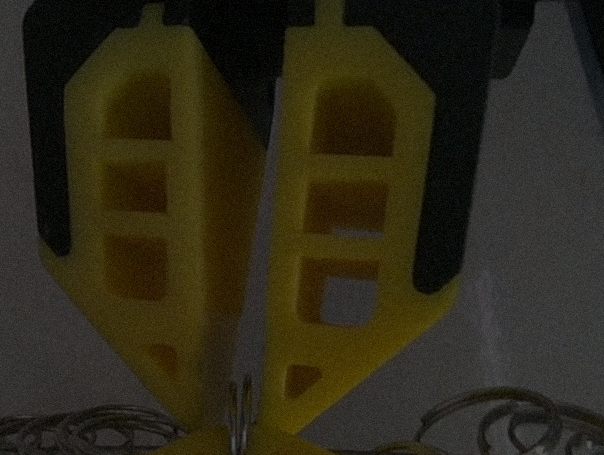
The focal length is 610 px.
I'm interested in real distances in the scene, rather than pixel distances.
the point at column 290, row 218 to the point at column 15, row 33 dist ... 280 millimeters
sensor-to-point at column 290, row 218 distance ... 83 millimeters
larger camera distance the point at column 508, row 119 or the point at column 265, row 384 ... the point at column 508, row 119
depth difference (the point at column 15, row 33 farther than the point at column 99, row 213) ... 211 millimeters
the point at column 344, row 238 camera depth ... 84 millimeters
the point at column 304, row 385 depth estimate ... 90 millimeters
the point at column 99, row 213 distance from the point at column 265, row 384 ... 35 millimeters
